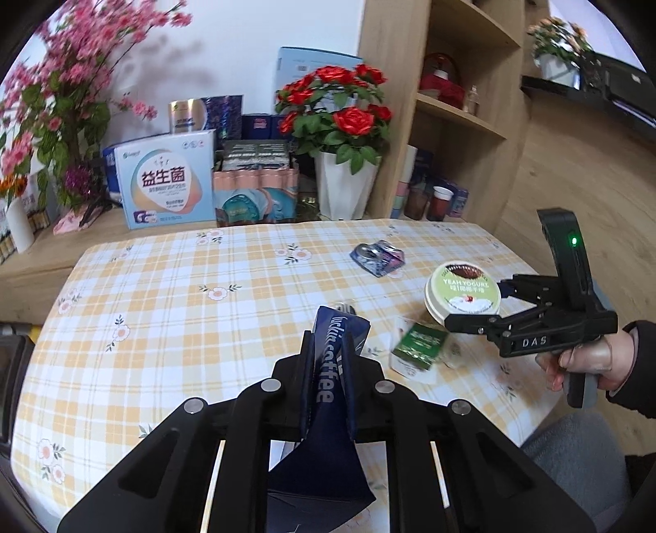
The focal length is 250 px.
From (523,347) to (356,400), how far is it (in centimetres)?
15.9

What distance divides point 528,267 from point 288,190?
2.389ft

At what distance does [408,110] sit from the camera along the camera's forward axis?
0.487m

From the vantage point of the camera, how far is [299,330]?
33.2 centimetres

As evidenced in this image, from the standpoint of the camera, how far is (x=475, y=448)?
43 millimetres

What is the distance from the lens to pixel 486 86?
584mm

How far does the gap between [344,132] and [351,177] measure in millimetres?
121

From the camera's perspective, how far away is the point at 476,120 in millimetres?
533

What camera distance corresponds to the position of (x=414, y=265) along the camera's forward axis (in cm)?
50.0

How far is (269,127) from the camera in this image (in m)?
0.662

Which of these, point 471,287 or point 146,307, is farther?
point 146,307

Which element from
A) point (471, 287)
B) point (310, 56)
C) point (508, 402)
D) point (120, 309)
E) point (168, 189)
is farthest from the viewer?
point (310, 56)

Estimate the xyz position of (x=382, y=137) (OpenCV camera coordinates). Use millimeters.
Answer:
(128, -310, 509)

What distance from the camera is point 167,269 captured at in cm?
38.9

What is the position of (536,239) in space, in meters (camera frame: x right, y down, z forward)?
(0.742, -0.117, 0.654)

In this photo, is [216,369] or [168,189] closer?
[216,369]

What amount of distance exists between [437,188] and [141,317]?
2.798 ft

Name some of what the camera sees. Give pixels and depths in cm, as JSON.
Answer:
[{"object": "potted rose plant", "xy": [344, 135], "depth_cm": 49.3}, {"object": "round tabletop", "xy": [172, 295], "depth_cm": 34.4}, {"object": "green tea packet", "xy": [417, 342], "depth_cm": 30.4}]
